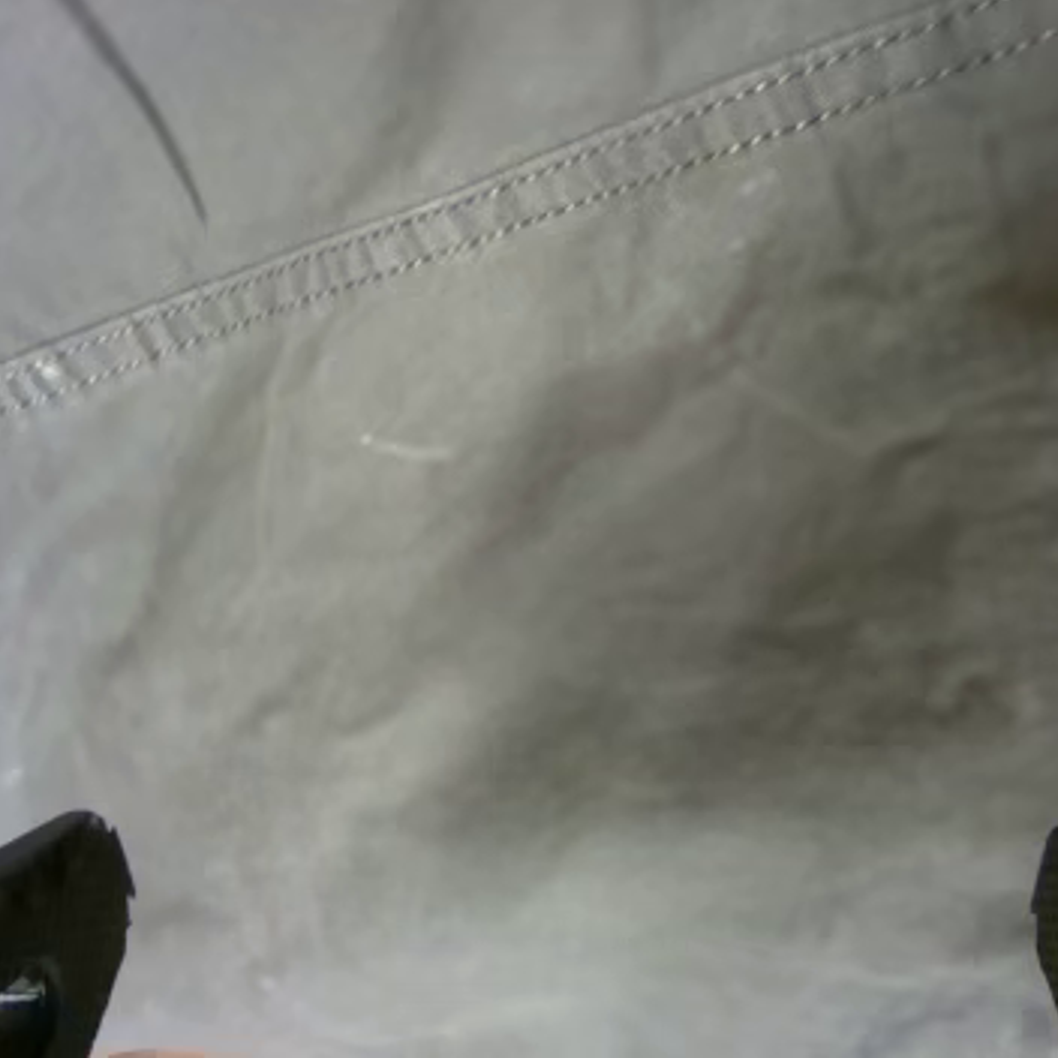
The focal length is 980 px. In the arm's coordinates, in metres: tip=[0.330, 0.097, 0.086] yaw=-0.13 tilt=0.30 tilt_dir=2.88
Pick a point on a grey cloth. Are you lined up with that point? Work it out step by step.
Grey cloth: at (852, 485)
Going straight down, the gripper lands at: (736, 515)
Error right in the image ≈ 0.020 m
Error up in the image ≈ 0.009 m
Image right, in the arm's axes = (cos(yaw), sin(yaw)) = (cos(-0.13), sin(-0.13)) = (0.992, -0.130)
Image up, in the arm's axes = (-sin(yaw), cos(yaw)) = (0.130, 0.992)
Move = error right × image right + error up × image up = 0.020 × (0.992, -0.130) + 0.009 × (0.130, 0.992) = (0.021, 0.006) m
Target = tip + move = (0.330, 0.097) + (0.021, 0.006) = (0.351, 0.103) m
Length of the move = √(0.021² + 0.006²) = 0.022 m
Lined up (within 0.02 m)? 0.022 ≥ 0.02, so no
